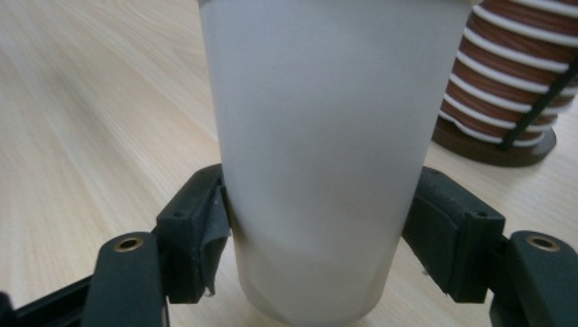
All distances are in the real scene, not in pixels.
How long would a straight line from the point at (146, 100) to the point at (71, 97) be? 2.2 inches
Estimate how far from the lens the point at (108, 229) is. 5.7 inches
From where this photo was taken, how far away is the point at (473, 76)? 7.6 inches
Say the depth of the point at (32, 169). 6.8 inches
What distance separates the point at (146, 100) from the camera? 9.4 inches
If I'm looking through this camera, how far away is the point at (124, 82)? 10.1 inches
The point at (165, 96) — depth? 9.7 inches
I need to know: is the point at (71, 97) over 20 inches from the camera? No
